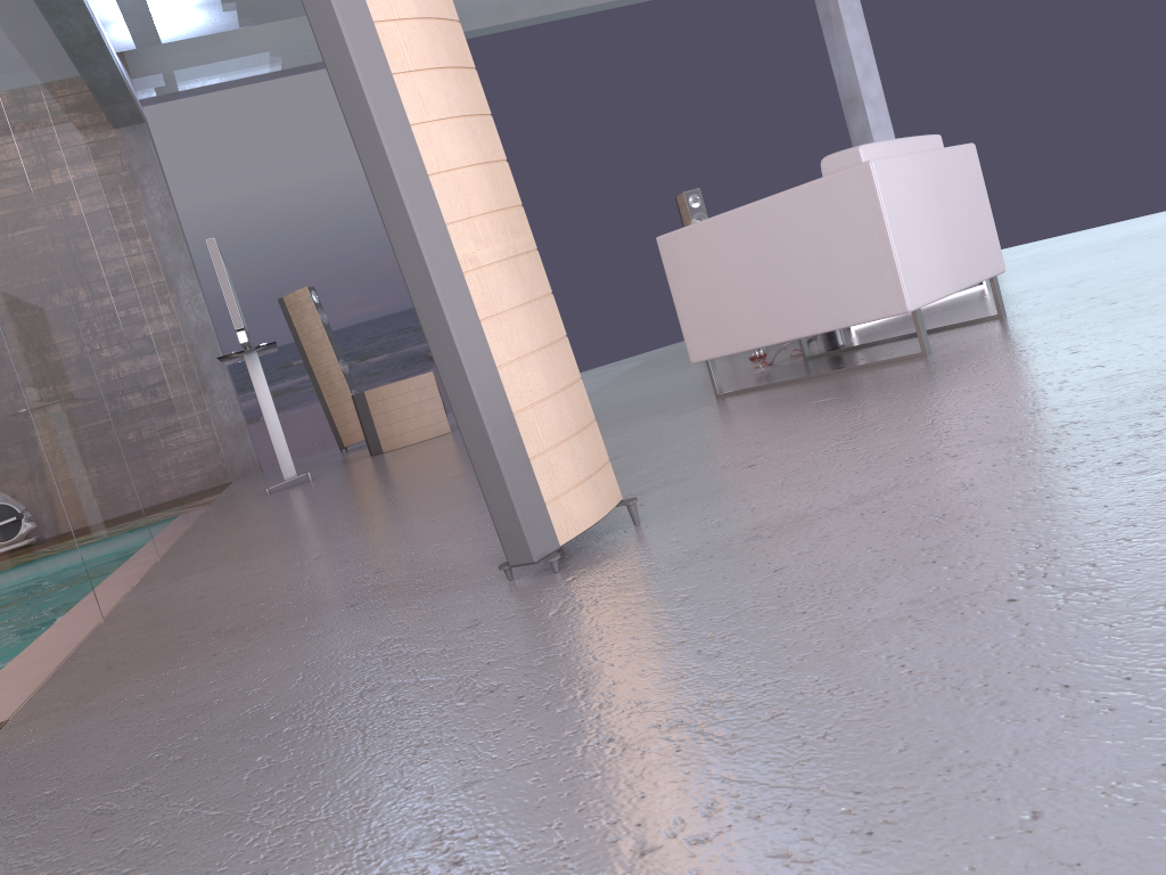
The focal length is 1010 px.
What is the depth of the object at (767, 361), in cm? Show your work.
Edges: (749, 360), (787, 347)
Actual size ≈ 20.3 cm
Apparent size = √((787 - 749)² + (360 - 347)²) = 40 px
Depth = focal length × actual size / apparent size = 1010 × 20.3 / 40 = 512.6 cm
